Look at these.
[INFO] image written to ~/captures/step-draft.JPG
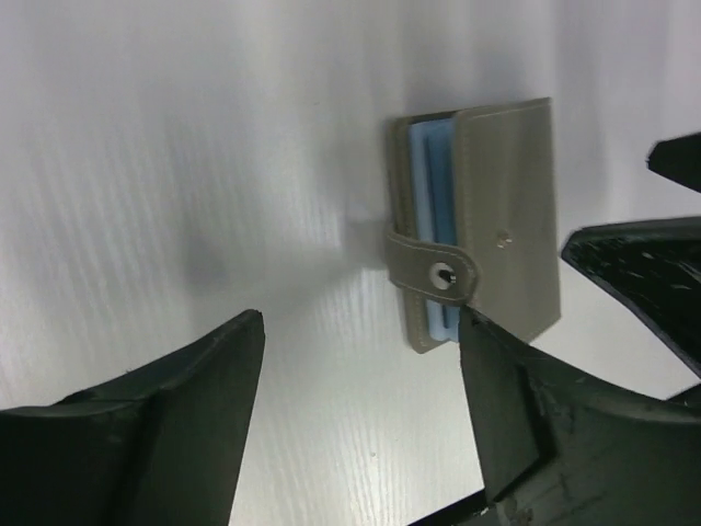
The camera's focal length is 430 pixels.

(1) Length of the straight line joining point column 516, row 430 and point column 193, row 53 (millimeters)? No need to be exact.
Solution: 145 millimeters.
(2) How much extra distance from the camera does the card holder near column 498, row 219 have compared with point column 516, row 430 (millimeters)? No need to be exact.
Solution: 78 millimeters.
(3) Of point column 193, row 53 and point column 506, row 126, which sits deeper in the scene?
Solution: Point column 506, row 126.
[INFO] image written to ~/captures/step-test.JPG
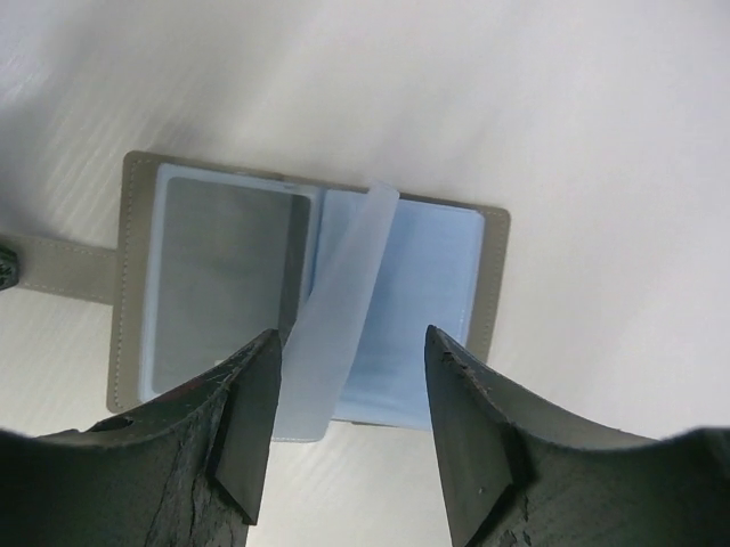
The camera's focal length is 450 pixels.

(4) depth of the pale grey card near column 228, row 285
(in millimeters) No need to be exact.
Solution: 178 millimeters.
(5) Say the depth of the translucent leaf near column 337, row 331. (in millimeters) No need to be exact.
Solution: 179 millimeters.
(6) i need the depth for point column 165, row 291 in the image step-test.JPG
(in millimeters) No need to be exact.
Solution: 176 millimeters.
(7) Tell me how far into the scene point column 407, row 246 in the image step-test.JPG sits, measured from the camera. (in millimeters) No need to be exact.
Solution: 179 millimeters.
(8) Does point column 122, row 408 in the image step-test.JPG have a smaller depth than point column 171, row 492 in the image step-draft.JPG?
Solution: Nope.
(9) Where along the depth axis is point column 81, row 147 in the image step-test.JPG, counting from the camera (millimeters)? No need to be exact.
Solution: 173 millimeters.
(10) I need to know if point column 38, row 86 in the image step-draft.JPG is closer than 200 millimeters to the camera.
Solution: Yep.
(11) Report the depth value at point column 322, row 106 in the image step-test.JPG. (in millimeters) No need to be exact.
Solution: 182 millimeters.
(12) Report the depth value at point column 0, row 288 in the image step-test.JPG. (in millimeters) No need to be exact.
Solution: 172 millimeters.
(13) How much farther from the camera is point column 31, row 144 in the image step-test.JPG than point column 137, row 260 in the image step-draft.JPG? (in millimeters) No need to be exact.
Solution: 26 millimeters.
